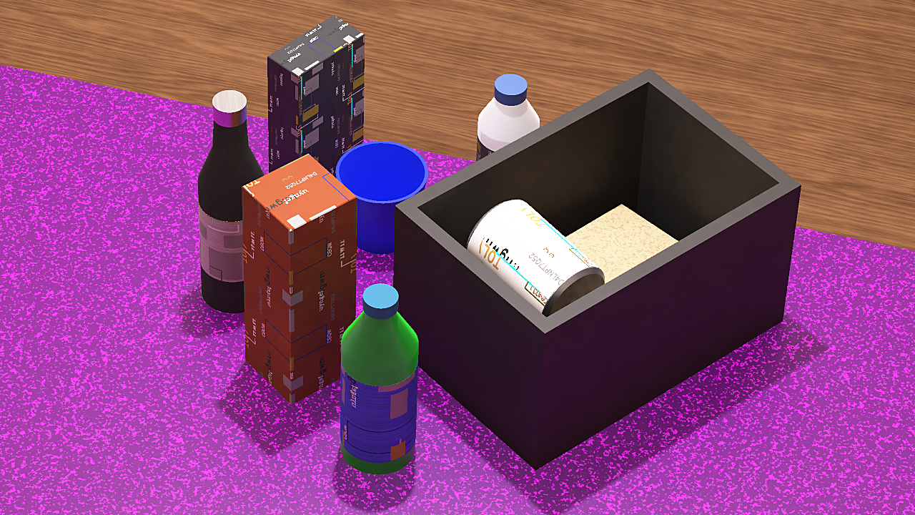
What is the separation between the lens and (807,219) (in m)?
4.244

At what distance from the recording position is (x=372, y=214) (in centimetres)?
304.2

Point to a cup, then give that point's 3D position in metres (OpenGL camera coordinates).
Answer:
[380,188], at (-0.072, 0.065, -3.115)

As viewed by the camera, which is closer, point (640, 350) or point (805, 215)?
point (640, 350)

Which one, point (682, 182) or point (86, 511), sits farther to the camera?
point (682, 182)

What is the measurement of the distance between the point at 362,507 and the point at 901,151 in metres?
1.663

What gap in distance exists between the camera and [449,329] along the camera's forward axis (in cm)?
290.9

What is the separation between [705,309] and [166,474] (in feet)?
1.633

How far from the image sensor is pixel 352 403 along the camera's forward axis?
111.79 inches

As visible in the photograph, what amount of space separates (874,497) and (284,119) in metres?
0.645

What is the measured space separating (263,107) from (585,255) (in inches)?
60.48

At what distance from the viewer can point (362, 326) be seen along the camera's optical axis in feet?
9.177

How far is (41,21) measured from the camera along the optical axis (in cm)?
448.4

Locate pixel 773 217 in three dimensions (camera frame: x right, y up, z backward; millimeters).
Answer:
(279, 36, -2923)

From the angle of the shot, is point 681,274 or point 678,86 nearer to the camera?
point 681,274

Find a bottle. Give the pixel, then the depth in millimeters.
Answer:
(225, 204), 2933 millimeters

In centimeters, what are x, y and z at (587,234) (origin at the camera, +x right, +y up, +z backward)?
(11.9, 2.1, -302.6)

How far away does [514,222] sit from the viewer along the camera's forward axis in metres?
2.896

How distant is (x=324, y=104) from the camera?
3.058m
